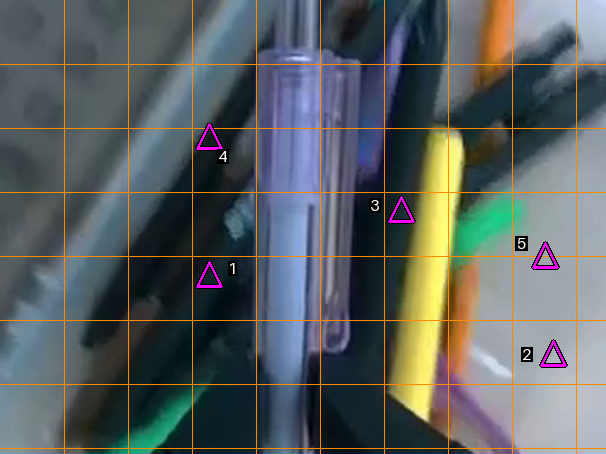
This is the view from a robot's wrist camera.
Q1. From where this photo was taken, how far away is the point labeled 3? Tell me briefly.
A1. I'd estimate 0.168 m.

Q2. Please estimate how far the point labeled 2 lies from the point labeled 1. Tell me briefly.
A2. Around 0.103 m, point to point.

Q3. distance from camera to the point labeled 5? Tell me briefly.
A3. Roughly 0.210 m.

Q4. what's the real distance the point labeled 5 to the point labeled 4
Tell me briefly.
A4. Straight line: 0.102 m.

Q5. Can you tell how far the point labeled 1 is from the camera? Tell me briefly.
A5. Roughly 0.177 m.

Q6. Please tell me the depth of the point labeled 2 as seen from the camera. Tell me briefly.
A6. Roughly 0.208 m from the viewpoint.

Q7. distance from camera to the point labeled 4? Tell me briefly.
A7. Estimated at 0.192 m.

